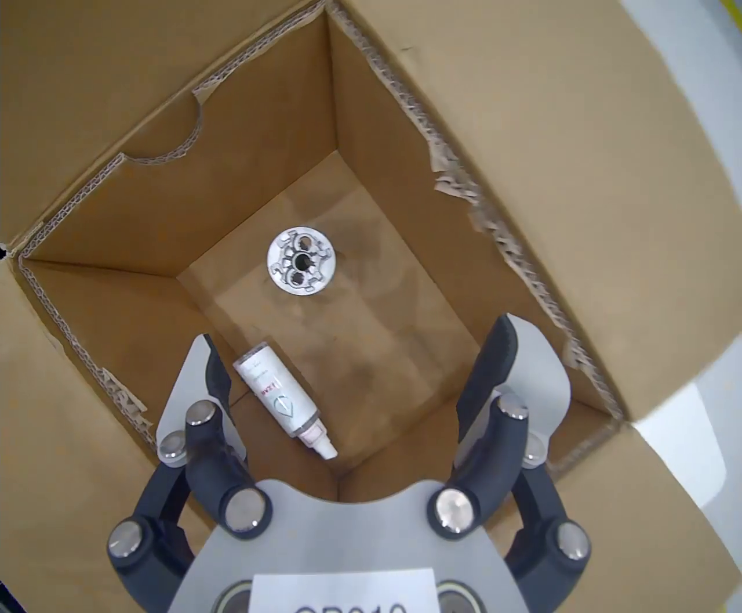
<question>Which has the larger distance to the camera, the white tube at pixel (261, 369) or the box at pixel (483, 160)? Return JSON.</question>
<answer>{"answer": "white tube"}</answer>
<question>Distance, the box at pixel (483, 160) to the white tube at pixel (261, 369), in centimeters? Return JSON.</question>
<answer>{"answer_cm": 25.0}</answer>
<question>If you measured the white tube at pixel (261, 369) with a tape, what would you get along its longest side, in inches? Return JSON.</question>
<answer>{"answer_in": 5.4}</answer>
